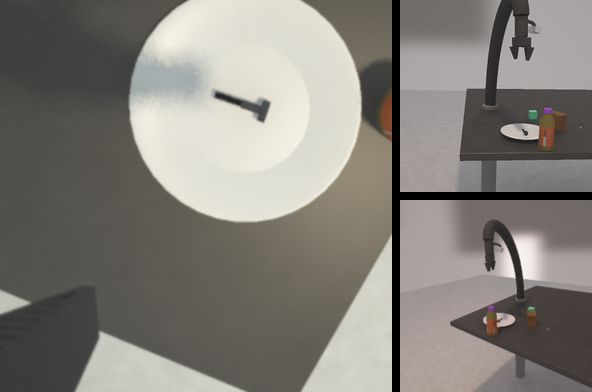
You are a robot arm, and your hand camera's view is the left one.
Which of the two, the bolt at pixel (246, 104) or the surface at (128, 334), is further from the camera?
The surface at (128, 334) is more distant.
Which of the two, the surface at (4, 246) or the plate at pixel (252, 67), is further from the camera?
The surface at (4, 246) is more distant.
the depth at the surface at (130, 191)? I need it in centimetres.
It's about 43.5 cm away.
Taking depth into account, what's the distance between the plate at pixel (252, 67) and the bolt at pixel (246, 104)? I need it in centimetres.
It's about 3.4 cm.
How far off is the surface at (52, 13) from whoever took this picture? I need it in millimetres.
408 mm from the camera.
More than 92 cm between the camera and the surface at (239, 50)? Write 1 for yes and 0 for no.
0
